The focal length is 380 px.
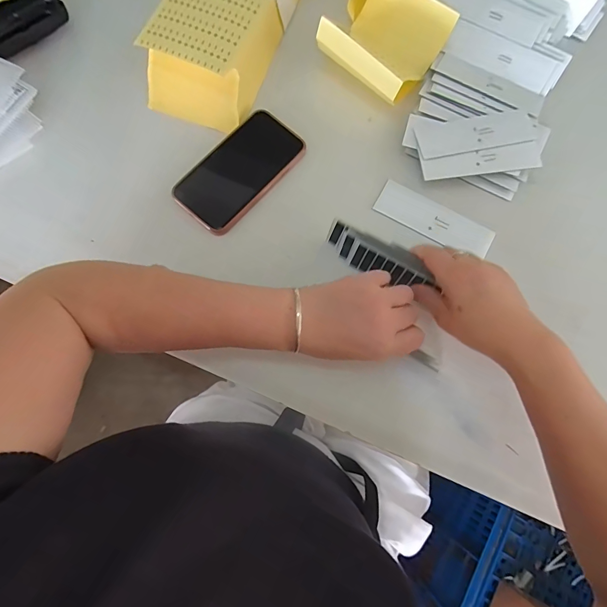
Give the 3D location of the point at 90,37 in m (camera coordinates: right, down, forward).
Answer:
(-0.275, -0.344, 0.491)

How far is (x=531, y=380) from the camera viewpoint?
298 millimetres

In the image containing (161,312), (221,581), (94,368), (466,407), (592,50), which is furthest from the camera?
(94,368)

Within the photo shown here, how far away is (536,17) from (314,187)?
0.36 meters

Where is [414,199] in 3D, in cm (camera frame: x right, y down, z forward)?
(13.0, -12.1, 44.5)

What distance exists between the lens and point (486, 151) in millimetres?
432

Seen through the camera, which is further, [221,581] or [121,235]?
[121,235]

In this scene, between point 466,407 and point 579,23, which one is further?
point 579,23

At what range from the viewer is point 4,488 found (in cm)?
18.6

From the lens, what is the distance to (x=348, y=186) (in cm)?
43.6

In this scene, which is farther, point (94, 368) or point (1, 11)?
point (94, 368)

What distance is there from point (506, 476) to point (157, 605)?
33.0 centimetres

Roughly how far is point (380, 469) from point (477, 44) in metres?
0.55

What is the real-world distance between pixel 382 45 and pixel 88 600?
1.948 feet

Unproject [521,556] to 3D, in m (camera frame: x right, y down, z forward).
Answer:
(0.405, 0.470, 0.709)

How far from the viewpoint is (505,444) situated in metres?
0.39

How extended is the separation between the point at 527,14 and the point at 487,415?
1.618 feet

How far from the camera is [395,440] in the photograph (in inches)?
14.74

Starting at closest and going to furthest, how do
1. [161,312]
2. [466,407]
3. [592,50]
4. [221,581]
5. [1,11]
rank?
[221,581], [161,312], [466,407], [1,11], [592,50]

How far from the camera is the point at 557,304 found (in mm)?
418

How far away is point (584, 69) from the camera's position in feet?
2.00

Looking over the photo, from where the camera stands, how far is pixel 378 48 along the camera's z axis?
0.49 m

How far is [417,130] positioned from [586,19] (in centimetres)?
29.1
